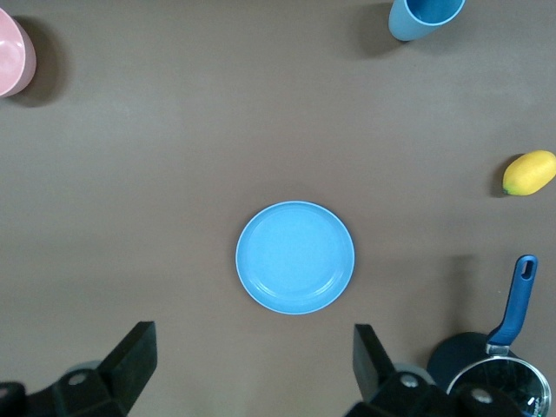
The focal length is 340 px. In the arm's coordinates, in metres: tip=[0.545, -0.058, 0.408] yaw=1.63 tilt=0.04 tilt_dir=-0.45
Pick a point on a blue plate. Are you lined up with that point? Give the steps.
Blue plate: pixel (295, 258)
Spot straight below the gripper: (275, 209)
Error right in the picture ≈ 0.033 m
Error up in the picture ≈ -0.086 m
Picture right, in the arm's axes = (cos(yaw), sin(yaw)) = (cos(1.63), sin(1.63)) = (-0.059, 0.998)
Picture up, in the arm's axes = (-sin(yaw), cos(yaw)) = (-0.998, -0.059)
Move = error right * picture right + error up * picture up = 0.033 * (-0.059, 0.998) + (-0.086) * (-0.998, -0.059) = (0.084, 0.038) m
Target = tip + move = (0.545, -0.058) + (0.084, 0.038) = (0.629, -0.020) m
Distance to move = sqrt(0.084^2 + 0.038^2) = 0.092 m
Lined up (within 0.02 m)? 0.092 >= 0.02, so no
